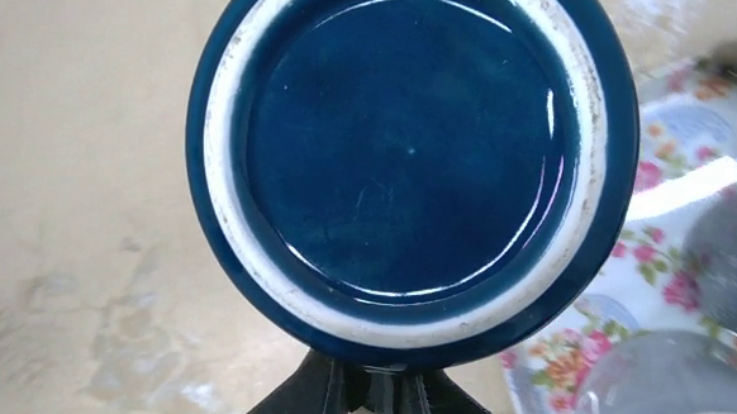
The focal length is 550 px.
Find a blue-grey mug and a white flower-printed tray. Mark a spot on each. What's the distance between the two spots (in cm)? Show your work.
Blue-grey mug: pixel (413, 131), depth ≈ 9.9 cm
White flower-printed tray: pixel (697, 146), depth ≈ 25.0 cm
Difference across the image ≈ 14.3 cm
Depth difference = 25.0 − 9.9 = 15.1 cm
Total distance = √(difference across the image² + depth difference²) = √(14.3² + 15.1²) = 20.8 cm
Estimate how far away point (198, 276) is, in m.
0.342
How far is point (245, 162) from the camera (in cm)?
10.3
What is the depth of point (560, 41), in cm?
9.2
